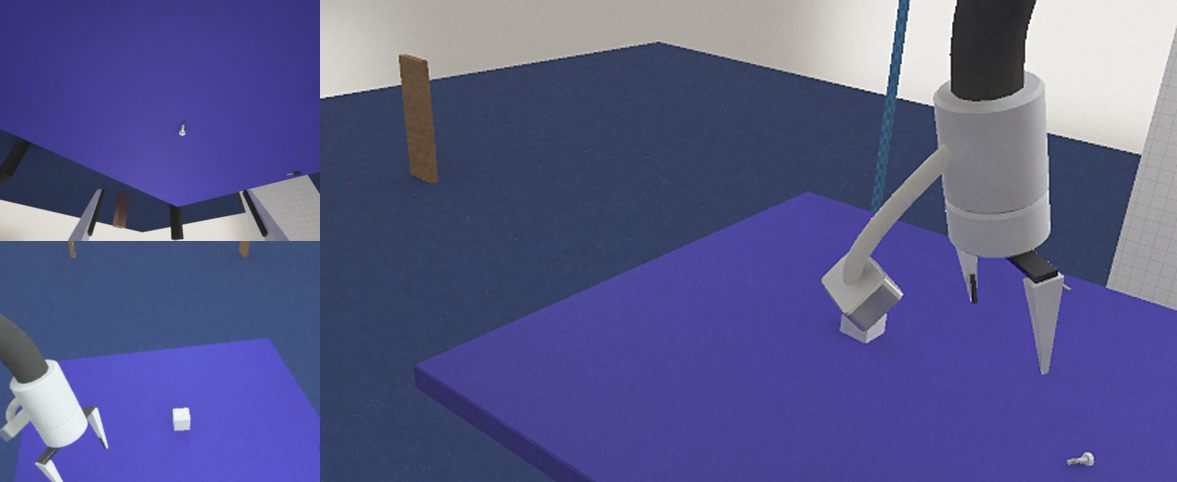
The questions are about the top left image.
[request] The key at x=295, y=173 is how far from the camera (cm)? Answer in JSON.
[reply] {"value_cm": 50.4}
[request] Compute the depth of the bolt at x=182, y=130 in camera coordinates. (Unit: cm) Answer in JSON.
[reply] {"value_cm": 34.4}
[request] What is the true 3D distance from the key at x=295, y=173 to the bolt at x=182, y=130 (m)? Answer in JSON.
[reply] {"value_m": 0.407}
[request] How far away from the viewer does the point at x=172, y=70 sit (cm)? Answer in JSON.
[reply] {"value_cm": 25.5}
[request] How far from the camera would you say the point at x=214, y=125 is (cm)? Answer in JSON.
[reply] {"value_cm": 34.6}
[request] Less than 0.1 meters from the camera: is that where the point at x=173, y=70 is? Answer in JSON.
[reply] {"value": false}
